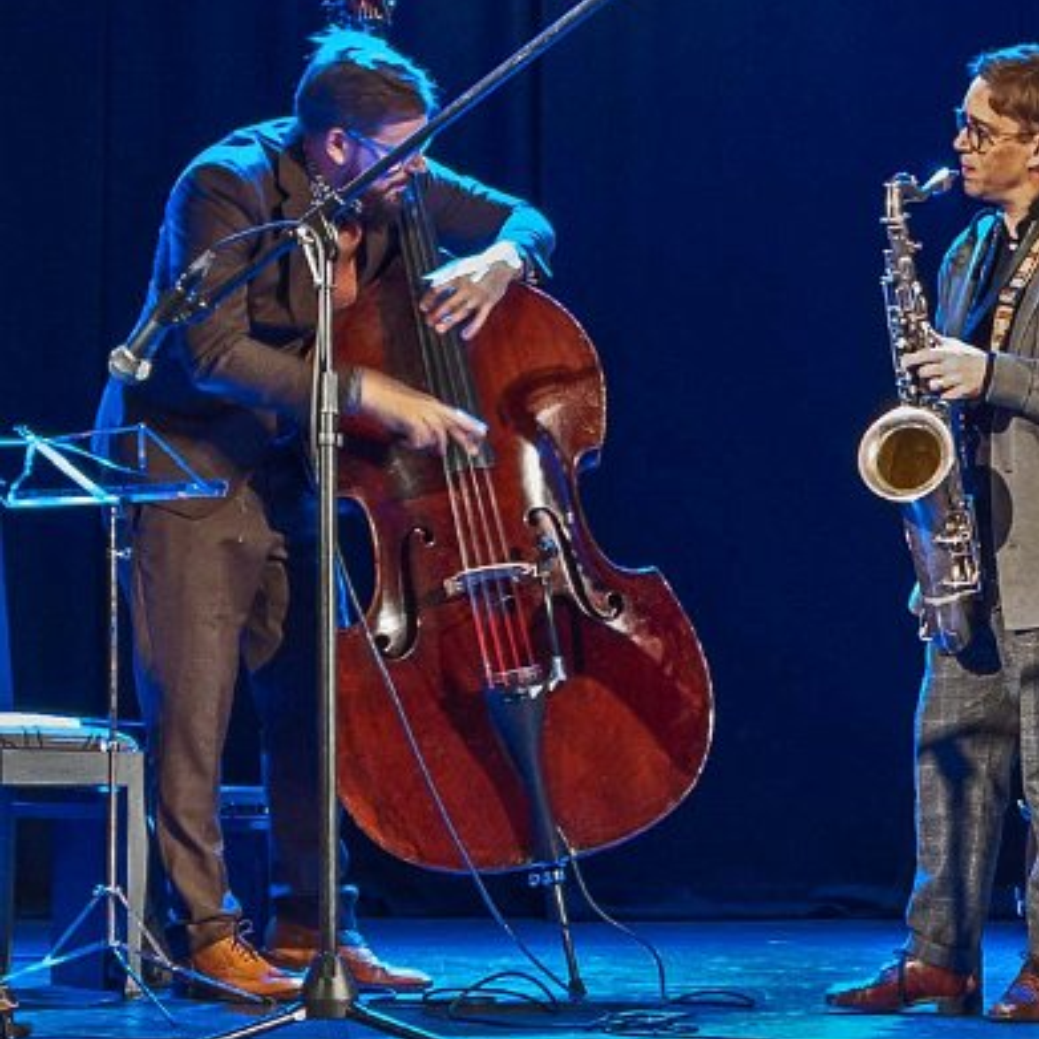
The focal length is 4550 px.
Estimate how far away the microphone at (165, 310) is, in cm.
699.3
